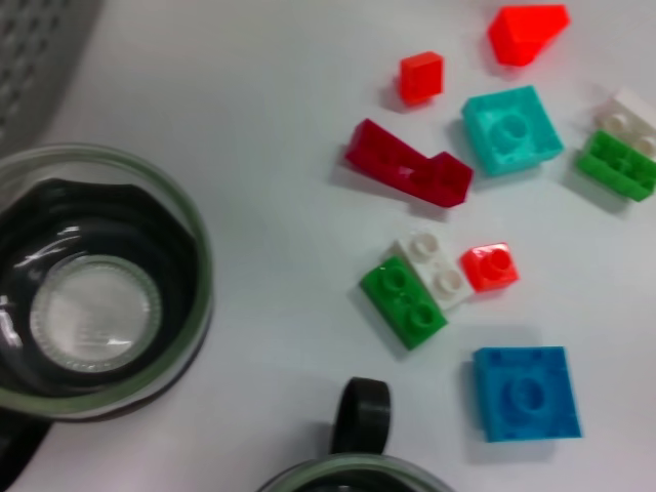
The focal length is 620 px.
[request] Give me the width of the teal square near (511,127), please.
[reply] 3.4 centimeters.
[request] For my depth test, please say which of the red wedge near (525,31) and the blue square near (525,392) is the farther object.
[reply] The red wedge.
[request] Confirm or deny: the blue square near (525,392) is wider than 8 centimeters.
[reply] No.
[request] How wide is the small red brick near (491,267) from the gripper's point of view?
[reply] 1.8 centimeters.
